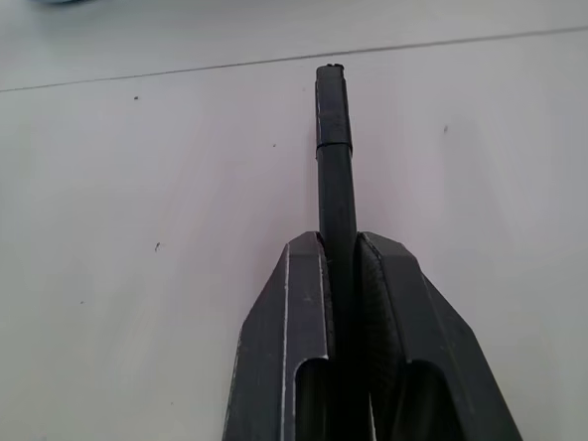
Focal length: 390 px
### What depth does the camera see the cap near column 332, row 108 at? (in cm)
10.8

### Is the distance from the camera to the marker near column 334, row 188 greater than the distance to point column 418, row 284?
Yes.

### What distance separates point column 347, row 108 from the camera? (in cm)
10.9

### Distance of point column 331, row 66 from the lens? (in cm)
11.2

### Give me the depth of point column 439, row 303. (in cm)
6.5

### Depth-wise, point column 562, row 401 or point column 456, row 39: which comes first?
point column 562, row 401

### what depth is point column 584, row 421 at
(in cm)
10.3

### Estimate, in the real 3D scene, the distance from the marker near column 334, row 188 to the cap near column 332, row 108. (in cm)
2.5

